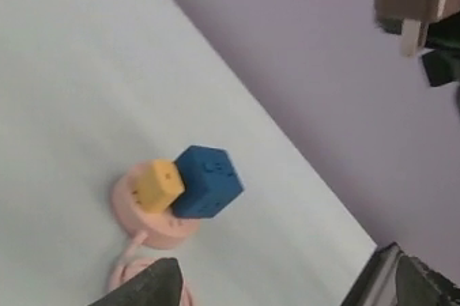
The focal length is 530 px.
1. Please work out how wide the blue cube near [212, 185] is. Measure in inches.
2.6 in
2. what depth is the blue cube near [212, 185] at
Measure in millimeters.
570 mm
